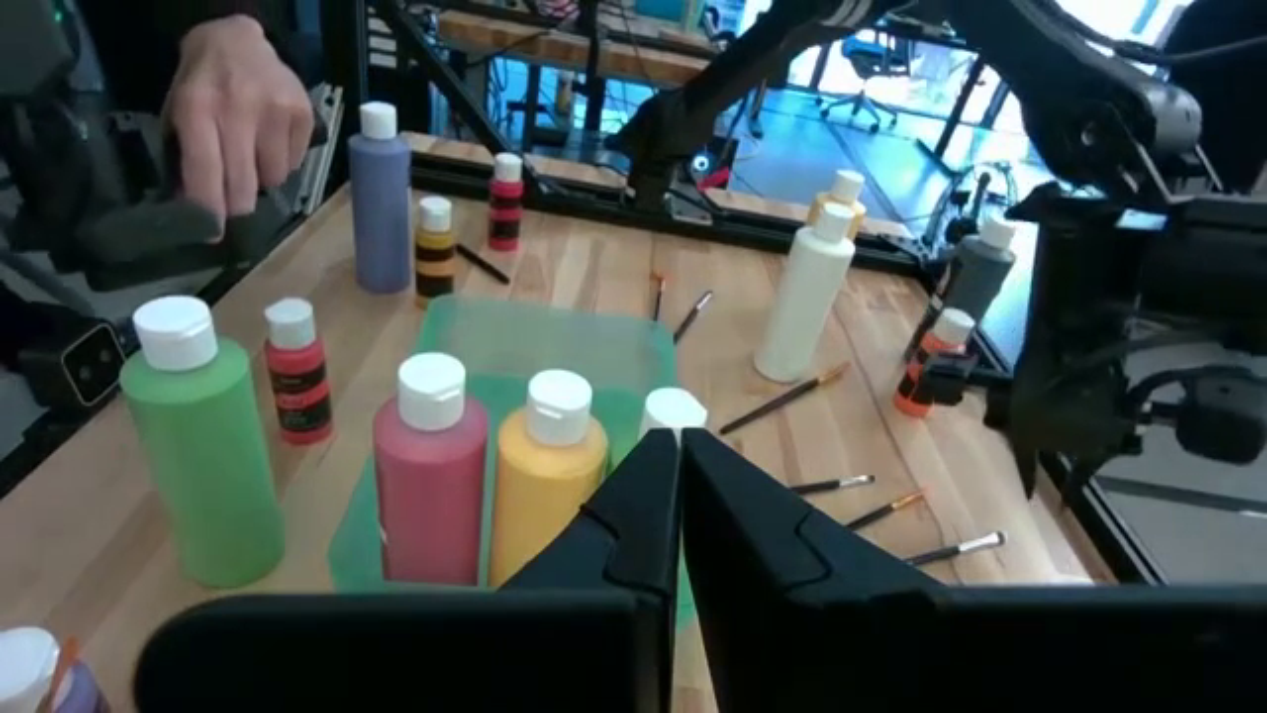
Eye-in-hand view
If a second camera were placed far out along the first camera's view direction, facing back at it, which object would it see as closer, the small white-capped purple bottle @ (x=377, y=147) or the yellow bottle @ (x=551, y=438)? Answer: the small white-capped purple bottle
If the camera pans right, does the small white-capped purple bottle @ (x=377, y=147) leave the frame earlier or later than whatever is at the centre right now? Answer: earlier
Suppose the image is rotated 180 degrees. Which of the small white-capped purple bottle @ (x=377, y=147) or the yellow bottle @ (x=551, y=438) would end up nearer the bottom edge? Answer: the small white-capped purple bottle
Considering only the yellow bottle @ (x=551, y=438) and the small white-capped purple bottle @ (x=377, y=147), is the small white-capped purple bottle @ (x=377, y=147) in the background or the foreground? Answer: the background
